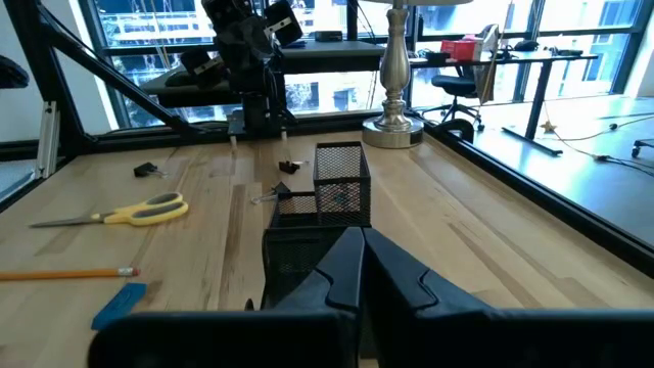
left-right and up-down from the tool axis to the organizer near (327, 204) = 17 millimeters to the left / 77 millimeters down
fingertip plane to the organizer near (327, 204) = 202 millimeters
